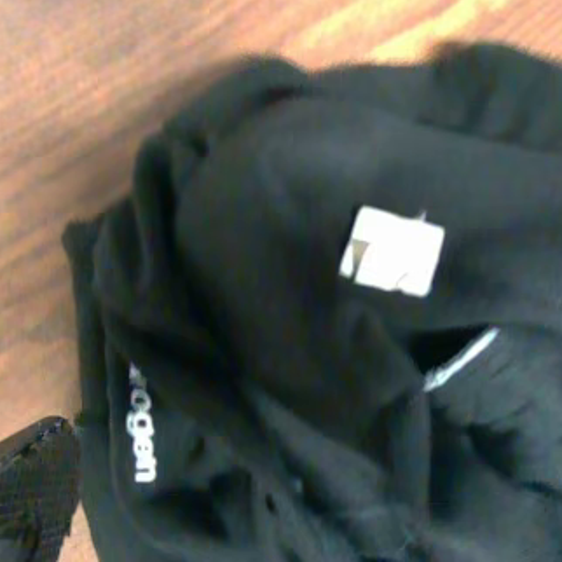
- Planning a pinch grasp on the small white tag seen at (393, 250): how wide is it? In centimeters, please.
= 3.0
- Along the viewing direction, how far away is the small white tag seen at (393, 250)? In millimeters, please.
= 190
